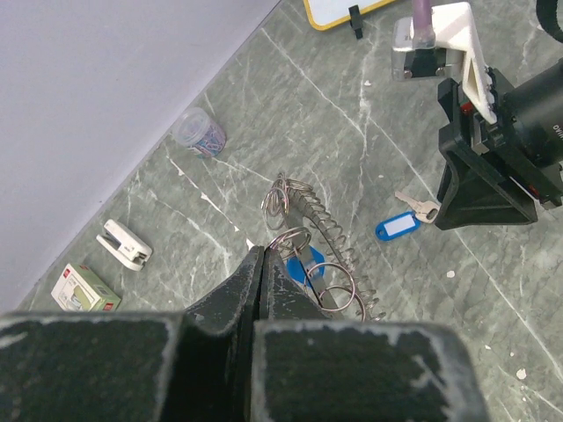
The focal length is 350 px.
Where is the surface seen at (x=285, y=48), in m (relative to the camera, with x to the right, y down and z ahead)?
(0.008, -0.264, 0.549)

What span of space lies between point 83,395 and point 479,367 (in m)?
0.344

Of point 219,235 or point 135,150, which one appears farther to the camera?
point 135,150

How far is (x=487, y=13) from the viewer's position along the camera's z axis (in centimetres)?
41.6

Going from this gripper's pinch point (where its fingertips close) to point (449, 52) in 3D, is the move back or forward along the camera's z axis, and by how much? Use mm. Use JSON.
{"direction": "forward", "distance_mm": 45}

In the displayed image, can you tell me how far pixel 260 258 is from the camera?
12.4 cm

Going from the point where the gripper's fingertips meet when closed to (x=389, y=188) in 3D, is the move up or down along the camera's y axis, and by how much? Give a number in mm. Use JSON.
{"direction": "up", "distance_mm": 47}

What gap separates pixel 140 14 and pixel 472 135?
19.40 inches

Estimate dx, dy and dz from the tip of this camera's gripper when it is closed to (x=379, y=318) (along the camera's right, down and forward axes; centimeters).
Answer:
(9.7, 8.6, 19.1)

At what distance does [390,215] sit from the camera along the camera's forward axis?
1.233ft

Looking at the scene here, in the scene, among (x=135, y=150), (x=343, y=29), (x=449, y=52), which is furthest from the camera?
(x=135, y=150)

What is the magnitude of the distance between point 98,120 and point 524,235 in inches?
23.08

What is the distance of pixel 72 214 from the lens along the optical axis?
1.965 feet

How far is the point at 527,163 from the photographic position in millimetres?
212

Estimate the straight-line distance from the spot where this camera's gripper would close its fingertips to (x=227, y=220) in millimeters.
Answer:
330

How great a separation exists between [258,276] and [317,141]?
0.372 meters

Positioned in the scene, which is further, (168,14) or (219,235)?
(168,14)

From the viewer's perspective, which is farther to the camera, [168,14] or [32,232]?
[32,232]

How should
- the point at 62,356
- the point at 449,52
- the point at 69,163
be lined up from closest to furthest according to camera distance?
the point at 62,356, the point at 449,52, the point at 69,163

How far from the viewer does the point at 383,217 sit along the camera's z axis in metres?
0.379

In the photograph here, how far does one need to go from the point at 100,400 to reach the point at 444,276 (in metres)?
0.350

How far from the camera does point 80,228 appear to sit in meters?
0.615

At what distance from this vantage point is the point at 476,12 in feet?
1.387

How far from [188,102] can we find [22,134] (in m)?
0.256

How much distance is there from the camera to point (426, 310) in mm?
326

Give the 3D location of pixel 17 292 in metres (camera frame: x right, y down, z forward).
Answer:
(-0.470, 0.141, 0.608)

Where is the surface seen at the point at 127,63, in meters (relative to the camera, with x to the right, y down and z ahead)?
(-0.235, -0.229, 0.523)
